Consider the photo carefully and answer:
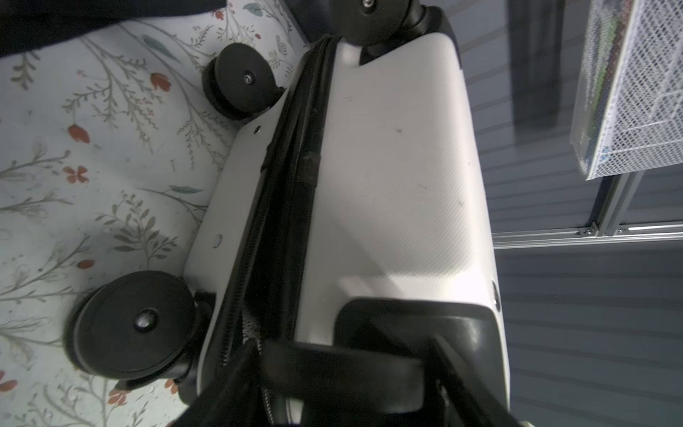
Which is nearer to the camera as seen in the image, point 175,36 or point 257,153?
point 257,153

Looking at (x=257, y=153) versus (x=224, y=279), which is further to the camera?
(x=257, y=153)

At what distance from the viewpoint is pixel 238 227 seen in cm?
16.4

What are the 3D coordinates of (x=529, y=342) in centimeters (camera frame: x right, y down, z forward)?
(49.1, 31.3, 62.3)

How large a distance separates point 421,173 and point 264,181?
98 millimetres

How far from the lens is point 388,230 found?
10.7 cm

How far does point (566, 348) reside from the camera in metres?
0.58

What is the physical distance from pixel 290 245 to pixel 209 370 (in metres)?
0.07

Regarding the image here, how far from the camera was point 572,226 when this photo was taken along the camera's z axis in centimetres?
66.5

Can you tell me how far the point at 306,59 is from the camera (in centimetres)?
21.6

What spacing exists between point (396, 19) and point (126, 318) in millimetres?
248

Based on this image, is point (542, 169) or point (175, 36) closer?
point (175, 36)

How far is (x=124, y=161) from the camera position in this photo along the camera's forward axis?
180 mm

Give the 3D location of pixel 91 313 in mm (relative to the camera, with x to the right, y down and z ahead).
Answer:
(-127, 47, 122)

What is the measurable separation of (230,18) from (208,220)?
0.23 meters

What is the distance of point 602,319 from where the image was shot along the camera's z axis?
22.61 inches

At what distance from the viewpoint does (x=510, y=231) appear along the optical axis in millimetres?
748

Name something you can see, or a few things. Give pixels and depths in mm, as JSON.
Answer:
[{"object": "black wheel", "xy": [135, 325], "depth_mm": 133}]
